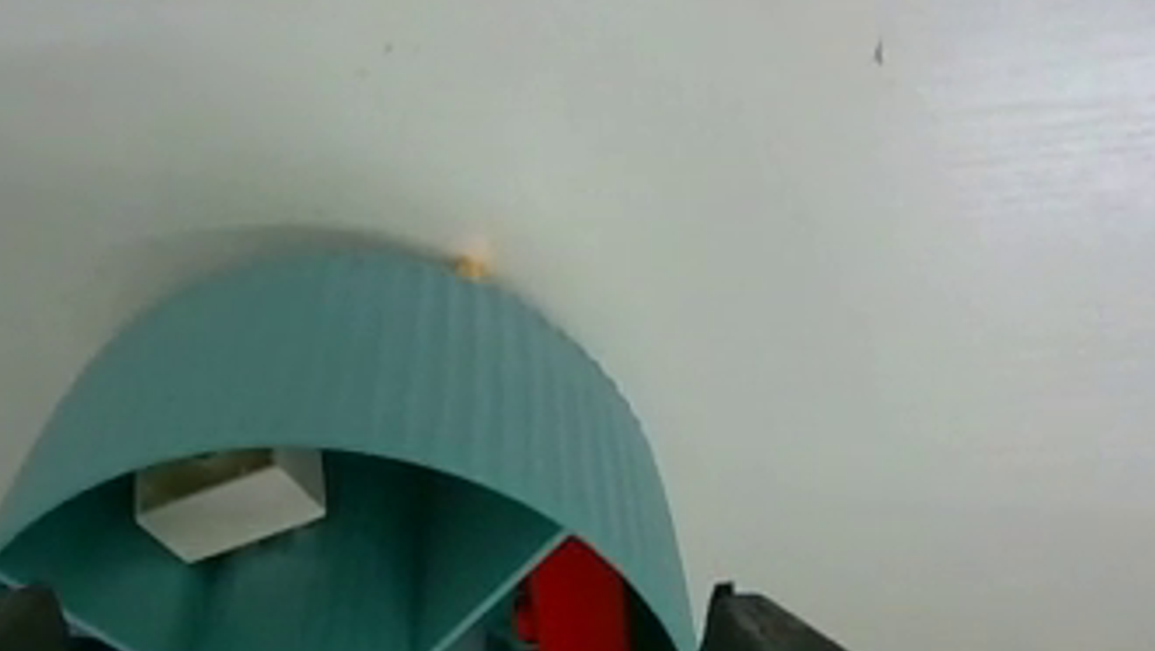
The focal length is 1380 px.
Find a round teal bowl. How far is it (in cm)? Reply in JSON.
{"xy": [477, 442], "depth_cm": 23.0}
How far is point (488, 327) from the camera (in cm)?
26.8
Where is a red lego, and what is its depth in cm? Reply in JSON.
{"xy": [572, 610], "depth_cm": 28.4}
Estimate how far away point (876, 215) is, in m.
0.295
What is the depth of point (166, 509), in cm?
25.7
